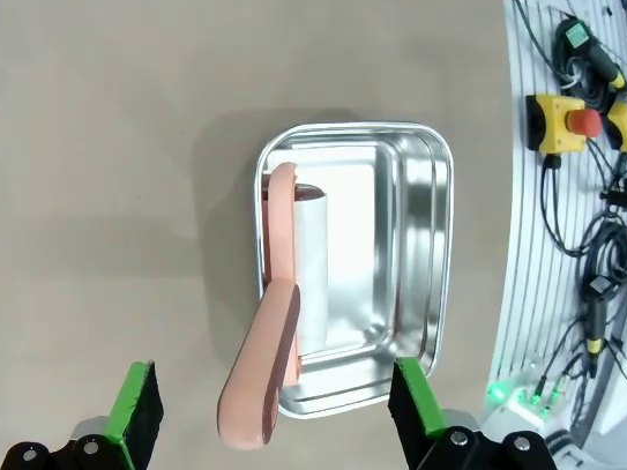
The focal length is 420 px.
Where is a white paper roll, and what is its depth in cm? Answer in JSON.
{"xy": [310, 207], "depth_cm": 23.3}
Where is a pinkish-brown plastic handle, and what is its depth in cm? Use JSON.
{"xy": [248, 401], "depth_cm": 13.2}
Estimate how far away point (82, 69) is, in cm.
22.7
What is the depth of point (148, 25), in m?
0.23
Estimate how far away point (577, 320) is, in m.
0.62
